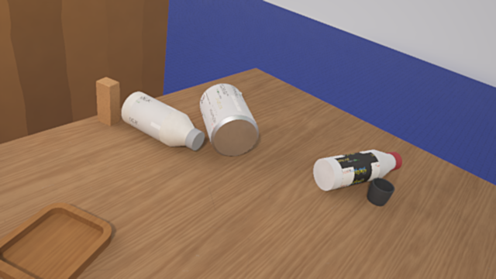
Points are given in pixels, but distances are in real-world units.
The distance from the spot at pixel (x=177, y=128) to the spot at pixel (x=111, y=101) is 11.5cm.
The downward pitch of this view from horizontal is 33°.
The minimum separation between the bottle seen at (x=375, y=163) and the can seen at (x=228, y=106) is 9.4cm.
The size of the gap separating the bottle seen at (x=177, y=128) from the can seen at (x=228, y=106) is 0.7cm.
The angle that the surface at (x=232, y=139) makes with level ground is 90°.
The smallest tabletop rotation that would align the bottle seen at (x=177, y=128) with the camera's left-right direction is 31°.
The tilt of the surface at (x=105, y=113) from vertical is 0°.
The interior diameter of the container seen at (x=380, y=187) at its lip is 2.8cm.
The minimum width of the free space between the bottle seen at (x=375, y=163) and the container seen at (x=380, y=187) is 0.9cm.
